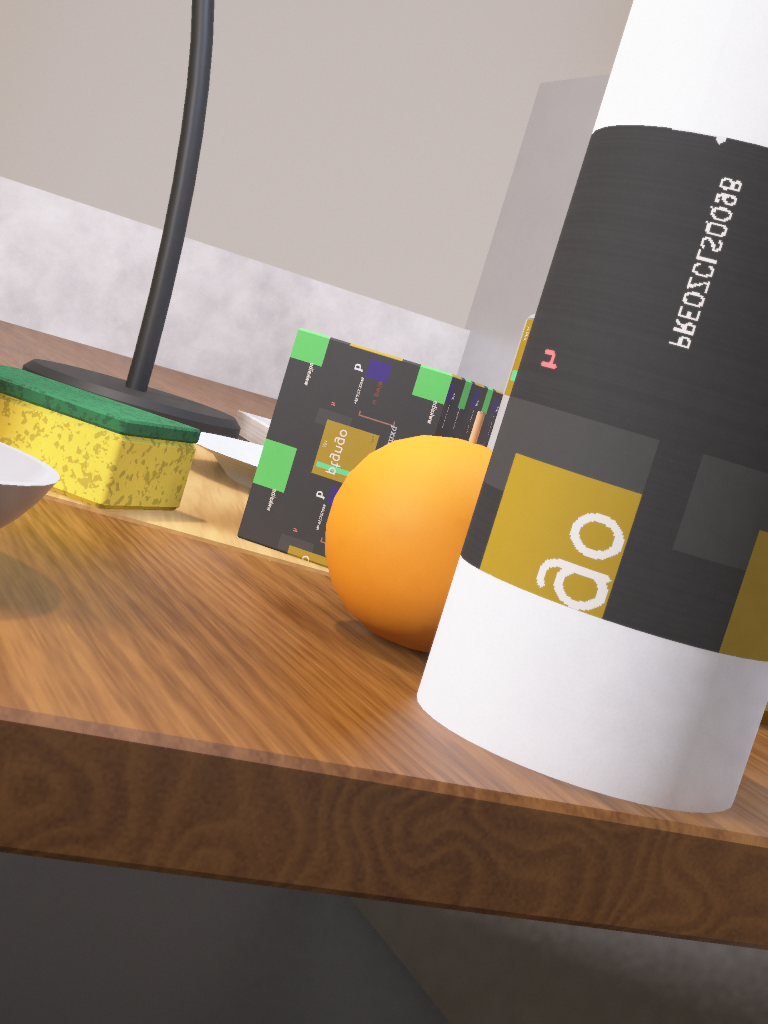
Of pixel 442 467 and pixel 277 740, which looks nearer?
pixel 277 740

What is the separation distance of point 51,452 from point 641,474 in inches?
10.71

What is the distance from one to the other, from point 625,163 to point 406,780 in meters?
0.156

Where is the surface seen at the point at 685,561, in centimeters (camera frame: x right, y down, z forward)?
(7.1, 1.2, 33.6)

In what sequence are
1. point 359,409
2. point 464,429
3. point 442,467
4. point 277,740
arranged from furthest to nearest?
point 464,429 > point 359,409 > point 442,467 > point 277,740

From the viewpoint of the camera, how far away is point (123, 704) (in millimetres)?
295

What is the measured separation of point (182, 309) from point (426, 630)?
1510 millimetres

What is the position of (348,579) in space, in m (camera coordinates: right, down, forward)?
(-0.011, 0.020, 0.433)

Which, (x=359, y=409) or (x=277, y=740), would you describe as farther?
(x=359, y=409)

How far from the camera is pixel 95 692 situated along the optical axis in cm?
29.7

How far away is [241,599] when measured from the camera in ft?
1.465

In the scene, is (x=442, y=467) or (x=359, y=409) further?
(x=359, y=409)

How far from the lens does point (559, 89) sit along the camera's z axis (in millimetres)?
1973

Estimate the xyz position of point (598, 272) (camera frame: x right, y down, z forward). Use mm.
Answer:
(52, -58, 346)

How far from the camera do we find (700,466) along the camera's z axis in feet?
1.095

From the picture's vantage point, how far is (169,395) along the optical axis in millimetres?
1014

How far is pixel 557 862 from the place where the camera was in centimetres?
32.4

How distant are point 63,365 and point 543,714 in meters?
0.710

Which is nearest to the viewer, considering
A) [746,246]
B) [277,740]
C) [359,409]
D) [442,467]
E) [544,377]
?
[277,740]

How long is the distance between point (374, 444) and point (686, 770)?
0.768 feet

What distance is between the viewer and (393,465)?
16.93 inches

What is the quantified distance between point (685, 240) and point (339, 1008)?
56.90 inches

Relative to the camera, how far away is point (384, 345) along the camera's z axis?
6.562 feet
